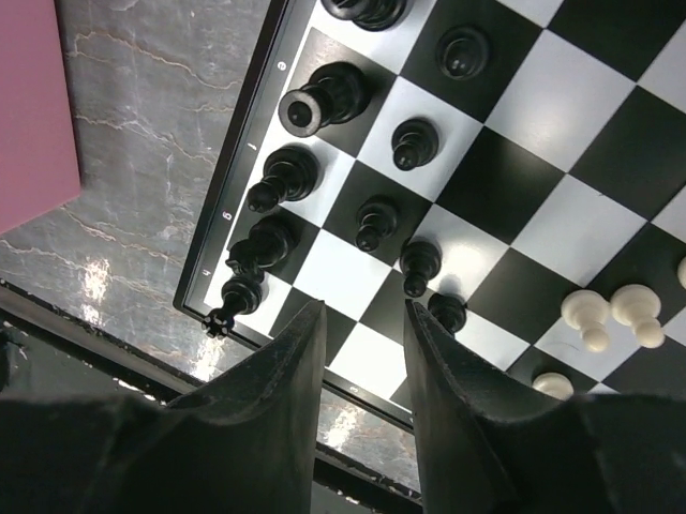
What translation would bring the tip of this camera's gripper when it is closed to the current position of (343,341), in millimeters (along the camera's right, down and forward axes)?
(-6, 19, 54)

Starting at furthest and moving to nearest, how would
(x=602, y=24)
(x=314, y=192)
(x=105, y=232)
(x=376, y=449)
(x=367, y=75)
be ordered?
(x=376, y=449)
(x=105, y=232)
(x=314, y=192)
(x=367, y=75)
(x=602, y=24)

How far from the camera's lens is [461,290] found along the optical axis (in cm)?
17.6

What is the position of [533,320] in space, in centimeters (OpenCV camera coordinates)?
(7.4, 2.5, 17.4)

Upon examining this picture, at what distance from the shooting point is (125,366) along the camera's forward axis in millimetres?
282

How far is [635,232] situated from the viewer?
5.84 inches

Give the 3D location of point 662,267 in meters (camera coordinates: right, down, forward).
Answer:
(0.110, 0.003, 0.151)

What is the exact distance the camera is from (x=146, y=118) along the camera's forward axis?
19.6 centimetres

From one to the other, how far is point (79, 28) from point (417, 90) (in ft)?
0.45

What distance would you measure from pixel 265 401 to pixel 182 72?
153mm

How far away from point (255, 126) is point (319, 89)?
46 mm

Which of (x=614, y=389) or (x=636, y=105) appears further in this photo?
(x=614, y=389)

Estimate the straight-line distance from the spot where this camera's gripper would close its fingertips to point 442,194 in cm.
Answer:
5.0

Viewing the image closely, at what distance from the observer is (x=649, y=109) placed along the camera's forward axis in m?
0.13

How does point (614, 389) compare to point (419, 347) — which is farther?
point (614, 389)

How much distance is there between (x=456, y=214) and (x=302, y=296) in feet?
0.24

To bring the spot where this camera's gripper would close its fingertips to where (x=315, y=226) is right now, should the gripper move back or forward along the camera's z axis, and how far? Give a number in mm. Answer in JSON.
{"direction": "forward", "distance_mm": 30}

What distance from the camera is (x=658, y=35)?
0.12 meters

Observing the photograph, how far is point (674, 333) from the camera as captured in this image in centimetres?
16.1

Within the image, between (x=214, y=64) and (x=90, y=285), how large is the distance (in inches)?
5.61

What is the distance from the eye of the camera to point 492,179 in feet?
0.50

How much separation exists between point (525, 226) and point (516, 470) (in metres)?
0.12

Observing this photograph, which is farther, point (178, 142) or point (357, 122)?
point (178, 142)

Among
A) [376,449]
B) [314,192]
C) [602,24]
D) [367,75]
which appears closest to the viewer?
[602,24]

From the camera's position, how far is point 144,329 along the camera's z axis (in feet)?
0.84

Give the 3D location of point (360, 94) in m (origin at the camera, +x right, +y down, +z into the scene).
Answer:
(0.006, -0.052, 0.146)

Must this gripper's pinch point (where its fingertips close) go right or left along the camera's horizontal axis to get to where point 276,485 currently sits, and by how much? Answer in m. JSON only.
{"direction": "left", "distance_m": 0.017}
